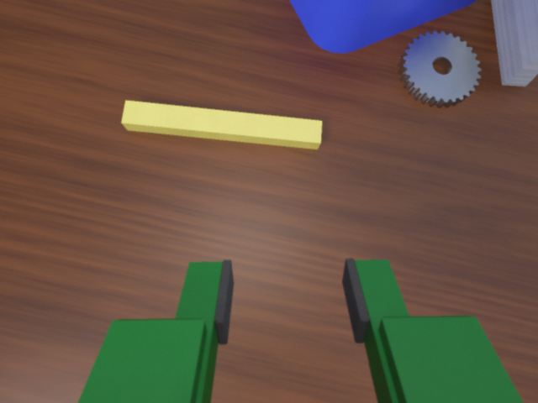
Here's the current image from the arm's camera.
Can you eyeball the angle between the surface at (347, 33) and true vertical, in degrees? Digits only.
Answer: 0
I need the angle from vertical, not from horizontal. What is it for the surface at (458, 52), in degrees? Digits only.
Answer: 90
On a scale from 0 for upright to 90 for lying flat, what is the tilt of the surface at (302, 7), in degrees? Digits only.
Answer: 0
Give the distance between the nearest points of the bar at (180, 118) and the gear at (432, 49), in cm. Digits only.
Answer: 5.9
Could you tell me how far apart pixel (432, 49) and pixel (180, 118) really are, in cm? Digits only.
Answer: 15.2
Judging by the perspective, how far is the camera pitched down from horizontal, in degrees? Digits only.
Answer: 77
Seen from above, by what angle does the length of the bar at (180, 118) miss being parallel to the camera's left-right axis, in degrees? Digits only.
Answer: 5
